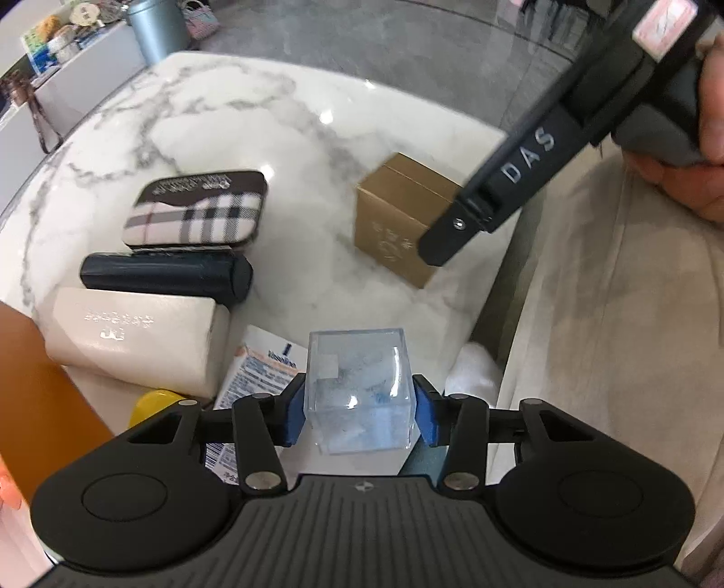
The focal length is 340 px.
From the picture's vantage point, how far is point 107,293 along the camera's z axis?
185 mm

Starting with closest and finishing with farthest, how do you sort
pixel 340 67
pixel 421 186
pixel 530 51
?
1. pixel 421 186
2. pixel 340 67
3. pixel 530 51

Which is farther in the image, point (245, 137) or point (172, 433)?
point (245, 137)

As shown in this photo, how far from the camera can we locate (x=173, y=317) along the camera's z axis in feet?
0.591

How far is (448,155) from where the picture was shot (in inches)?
10.82

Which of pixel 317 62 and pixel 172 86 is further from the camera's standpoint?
pixel 317 62

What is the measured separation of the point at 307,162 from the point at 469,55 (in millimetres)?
1327

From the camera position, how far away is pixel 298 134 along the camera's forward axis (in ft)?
0.923

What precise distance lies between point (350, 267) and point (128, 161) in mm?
278

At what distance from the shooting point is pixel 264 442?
0.074 meters

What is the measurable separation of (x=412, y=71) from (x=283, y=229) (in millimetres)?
1111

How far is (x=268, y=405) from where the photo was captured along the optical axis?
3.99 inches

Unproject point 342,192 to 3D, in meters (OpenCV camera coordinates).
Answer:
(-0.016, -0.085, 0.253)

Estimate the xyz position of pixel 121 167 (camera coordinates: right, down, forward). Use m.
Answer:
(-0.257, -0.143, 0.272)

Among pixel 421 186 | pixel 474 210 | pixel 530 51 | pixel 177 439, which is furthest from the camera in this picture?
pixel 530 51

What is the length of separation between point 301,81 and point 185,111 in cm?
13.9

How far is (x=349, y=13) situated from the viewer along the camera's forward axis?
50.21 inches

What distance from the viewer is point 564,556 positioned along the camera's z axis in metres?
0.035

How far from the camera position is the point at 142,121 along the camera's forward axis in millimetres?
303

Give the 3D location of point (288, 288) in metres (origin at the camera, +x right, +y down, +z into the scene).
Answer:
(-0.049, -0.009, 0.221)

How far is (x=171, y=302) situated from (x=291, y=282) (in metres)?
0.081

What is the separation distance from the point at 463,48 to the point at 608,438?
1598 mm

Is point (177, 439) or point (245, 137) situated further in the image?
point (245, 137)
